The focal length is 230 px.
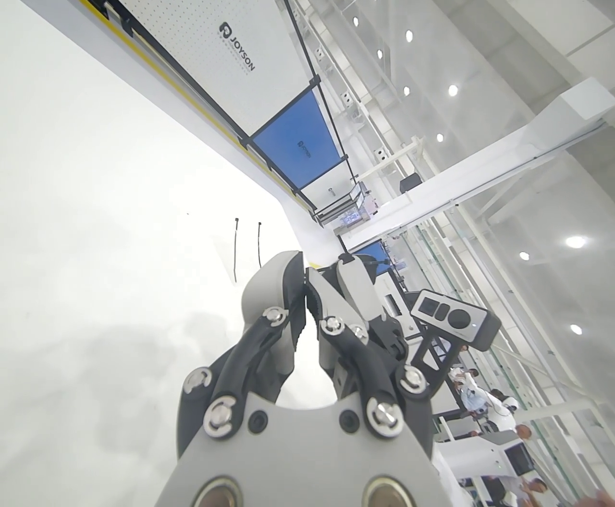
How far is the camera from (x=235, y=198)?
461mm

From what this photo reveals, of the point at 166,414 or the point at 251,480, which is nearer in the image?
the point at 251,480

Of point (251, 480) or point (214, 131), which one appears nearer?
point (251, 480)

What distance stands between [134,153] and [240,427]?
34.3 centimetres

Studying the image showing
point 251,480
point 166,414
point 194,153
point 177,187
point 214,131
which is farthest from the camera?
point 214,131

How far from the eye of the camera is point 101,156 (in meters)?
0.227

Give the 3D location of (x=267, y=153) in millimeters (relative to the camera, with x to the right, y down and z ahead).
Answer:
(-442, -1395, 2629)

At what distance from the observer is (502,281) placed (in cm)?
405.6

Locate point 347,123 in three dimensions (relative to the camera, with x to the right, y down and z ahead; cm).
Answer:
(90.4, -300.0, 446.6)

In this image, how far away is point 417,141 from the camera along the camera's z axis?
4179 millimetres

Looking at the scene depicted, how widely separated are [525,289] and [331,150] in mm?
4231

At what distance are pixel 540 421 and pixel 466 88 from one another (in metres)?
5.835

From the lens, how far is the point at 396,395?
0.230 ft

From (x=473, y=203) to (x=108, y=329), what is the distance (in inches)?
210.93

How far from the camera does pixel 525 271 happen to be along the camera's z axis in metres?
3.722

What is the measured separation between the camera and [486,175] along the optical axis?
279.8cm

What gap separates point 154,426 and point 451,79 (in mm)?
5021

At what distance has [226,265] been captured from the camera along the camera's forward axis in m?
0.335

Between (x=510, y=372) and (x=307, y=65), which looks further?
(x=510, y=372)

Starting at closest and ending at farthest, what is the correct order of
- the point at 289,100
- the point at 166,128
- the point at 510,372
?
the point at 166,128
the point at 289,100
the point at 510,372

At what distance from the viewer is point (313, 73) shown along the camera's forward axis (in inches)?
78.94

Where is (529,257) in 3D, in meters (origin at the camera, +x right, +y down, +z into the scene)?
(3.782, -0.175, 3.558)

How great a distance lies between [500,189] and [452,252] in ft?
5.080
